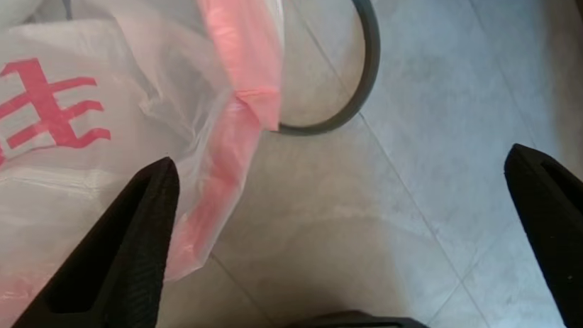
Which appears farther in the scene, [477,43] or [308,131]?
[477,43]

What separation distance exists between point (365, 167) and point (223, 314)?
0.995ft

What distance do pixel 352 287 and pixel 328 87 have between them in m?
0.312

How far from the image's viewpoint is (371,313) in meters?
0.746

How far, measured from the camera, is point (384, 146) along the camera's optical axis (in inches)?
29.05

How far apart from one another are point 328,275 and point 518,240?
0.439 metres

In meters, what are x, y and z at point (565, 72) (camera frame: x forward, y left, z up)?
(0.929, -0.550, 0.183)

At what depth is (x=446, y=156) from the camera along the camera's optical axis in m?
0.800

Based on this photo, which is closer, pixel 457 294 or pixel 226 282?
pixel 226 282

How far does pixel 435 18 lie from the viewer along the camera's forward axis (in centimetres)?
76.8

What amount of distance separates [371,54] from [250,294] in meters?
0.393

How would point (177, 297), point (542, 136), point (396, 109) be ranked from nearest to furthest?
point (177, 297) → point (396, 109) → point (542, 136)

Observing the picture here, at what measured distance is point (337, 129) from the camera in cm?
69.5

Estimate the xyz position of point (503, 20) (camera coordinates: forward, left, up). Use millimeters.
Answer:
(843, -381, 258)

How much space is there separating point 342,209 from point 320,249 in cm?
7.0

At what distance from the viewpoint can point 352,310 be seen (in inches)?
28.59

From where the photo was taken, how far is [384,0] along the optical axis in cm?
71.9

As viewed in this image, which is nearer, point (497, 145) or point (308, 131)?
point (308, 131)

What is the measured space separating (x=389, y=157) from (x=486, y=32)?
301mm

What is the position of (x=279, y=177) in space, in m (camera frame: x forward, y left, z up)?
(0.657, 0.019, -0.020)

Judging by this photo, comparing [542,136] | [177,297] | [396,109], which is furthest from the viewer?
[542,136]

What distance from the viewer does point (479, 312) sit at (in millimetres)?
864

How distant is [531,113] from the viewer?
892 mm
